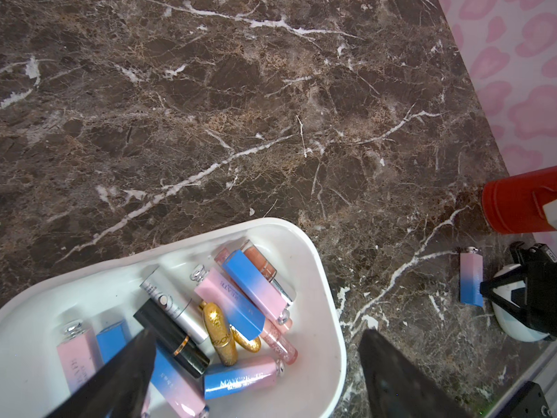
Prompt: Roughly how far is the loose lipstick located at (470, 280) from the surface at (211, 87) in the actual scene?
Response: about 44.6 cm

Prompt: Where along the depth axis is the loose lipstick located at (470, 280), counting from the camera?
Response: about 37.4 cm

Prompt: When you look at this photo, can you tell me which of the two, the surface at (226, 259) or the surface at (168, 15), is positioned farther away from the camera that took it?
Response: the surface at (168, 15)

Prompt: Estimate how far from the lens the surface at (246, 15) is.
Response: about 31.2 cm

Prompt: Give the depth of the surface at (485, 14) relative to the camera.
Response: about 50.1 cm

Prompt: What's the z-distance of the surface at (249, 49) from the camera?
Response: about 30.4 cm

